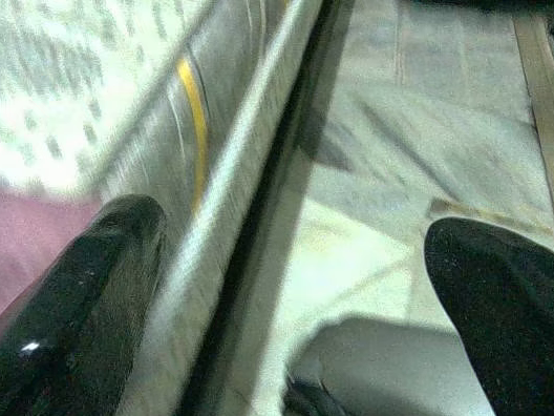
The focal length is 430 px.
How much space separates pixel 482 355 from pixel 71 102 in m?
0.21

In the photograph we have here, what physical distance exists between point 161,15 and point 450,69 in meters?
0.89

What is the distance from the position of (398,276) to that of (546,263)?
25.08 inches

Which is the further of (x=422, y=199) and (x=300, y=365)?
(x=422, y=199)

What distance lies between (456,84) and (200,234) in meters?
0.89

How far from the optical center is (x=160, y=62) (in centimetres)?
24.5

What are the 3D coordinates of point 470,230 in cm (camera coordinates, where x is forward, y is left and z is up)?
(8.9, -4.0, -0.5)

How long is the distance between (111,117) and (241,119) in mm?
134

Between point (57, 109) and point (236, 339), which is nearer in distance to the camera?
point (57, 109)

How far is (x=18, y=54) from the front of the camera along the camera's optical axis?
0.771 feet

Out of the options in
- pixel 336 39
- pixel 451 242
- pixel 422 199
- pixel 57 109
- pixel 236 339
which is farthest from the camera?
pixel 336 39

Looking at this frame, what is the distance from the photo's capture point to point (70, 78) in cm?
22.6

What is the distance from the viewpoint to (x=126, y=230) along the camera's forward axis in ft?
0.26

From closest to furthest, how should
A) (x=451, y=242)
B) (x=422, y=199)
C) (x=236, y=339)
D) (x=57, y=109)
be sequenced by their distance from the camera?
(x=451, y=242) < (x=57, y=109) < (x=236, y=339) < (x=422, y=199)

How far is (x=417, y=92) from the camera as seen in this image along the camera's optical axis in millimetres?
947

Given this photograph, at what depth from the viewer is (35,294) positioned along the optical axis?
0.205 ft

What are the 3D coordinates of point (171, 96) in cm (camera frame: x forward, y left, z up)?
(24.0, 6.0, 6.4)

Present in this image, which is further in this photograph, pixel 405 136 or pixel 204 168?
pixel 405 136

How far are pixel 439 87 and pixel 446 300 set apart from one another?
3.179ft

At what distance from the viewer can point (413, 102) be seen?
92.9 centimetres

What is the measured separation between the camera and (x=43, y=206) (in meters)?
0.17

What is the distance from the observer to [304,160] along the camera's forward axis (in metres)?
0.82

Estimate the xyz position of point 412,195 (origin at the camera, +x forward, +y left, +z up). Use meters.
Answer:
(0.792, -0.251, 0.023)
